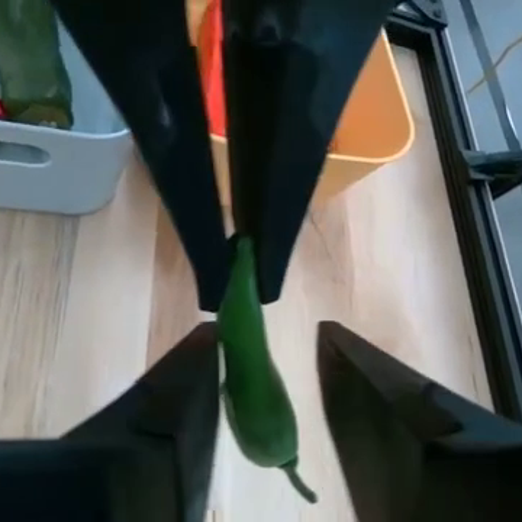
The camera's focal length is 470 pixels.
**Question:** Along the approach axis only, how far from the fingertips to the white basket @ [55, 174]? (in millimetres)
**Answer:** 127 mm.

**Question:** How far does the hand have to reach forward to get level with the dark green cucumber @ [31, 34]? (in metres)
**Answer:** 0.203 m.

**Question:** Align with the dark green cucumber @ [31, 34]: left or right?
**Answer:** Left.

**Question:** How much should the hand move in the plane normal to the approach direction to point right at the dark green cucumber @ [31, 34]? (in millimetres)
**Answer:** 124 mm left, 86 mm up.

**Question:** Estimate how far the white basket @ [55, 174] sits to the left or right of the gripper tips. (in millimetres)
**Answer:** 92 mm left.

